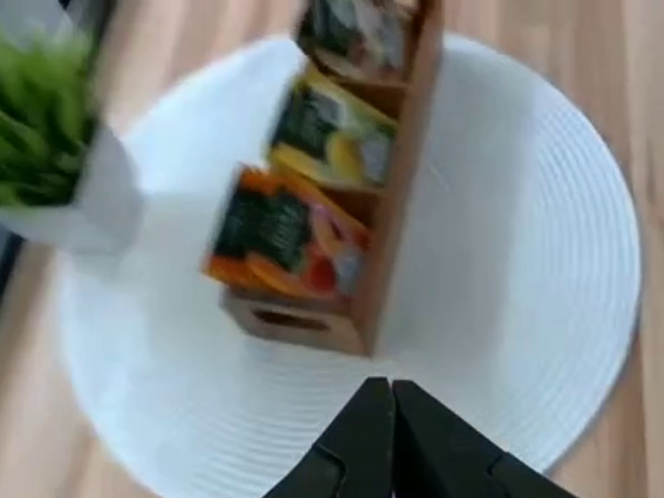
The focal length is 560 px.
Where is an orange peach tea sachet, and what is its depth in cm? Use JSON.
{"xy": [290, 247], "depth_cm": 29.3}
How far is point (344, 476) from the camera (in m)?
0.067
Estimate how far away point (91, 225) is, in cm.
33.3
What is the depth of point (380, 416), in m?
0.086
